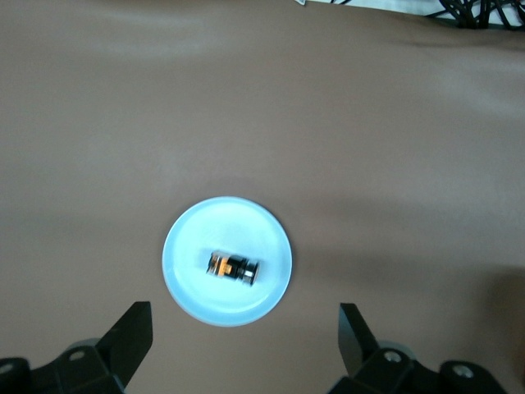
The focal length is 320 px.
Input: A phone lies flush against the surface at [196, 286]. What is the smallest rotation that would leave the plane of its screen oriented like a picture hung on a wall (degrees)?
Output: 86°
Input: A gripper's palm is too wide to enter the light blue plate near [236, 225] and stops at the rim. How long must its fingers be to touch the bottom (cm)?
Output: 1.3 centimetres
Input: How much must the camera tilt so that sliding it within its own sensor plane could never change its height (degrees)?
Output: 4°
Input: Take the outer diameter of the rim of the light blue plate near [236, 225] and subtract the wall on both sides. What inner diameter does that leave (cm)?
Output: 17.8 centimetres
